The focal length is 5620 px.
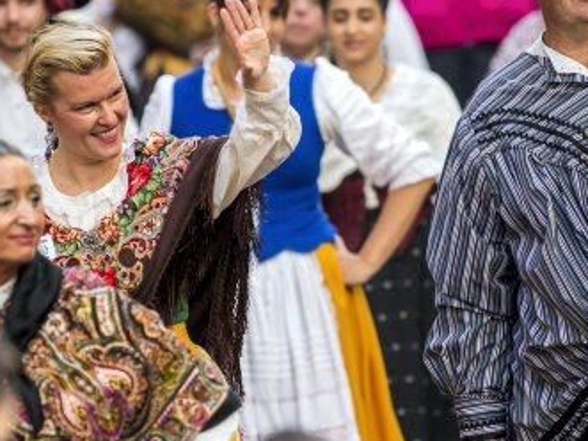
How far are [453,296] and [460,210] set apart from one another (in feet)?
0.72

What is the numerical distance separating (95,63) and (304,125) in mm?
3158

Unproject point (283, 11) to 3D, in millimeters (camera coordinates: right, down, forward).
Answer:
(-36, -713, 19204)

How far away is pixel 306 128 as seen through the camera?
59.6ft

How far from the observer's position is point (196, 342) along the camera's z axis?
15378mm

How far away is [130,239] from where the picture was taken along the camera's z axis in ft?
48.9

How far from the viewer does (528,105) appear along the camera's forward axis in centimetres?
1415

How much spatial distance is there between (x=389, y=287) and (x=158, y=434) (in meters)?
7.32

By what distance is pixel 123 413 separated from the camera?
13.4 m

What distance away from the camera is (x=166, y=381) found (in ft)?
44.4

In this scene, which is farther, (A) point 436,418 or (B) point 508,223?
(A) point 436,418

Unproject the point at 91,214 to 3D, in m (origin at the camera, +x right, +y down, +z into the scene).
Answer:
(-0.54, -0.02, 14.99)

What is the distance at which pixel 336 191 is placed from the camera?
20.7 metres

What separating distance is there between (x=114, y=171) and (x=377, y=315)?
18.4 ft

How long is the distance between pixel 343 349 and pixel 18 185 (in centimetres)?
567

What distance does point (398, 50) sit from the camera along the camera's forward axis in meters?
22.5

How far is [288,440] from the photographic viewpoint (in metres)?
10.5

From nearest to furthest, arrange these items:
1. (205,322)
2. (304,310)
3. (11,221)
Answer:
(11,221) < (205,322) < (304,310)

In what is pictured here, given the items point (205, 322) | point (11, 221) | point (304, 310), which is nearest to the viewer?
point (11, 221)

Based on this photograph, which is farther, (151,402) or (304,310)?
(304,310)

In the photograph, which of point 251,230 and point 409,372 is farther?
point 409,372

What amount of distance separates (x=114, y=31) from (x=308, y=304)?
9.30 m

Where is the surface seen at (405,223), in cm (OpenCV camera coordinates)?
(38, 1, 1889)
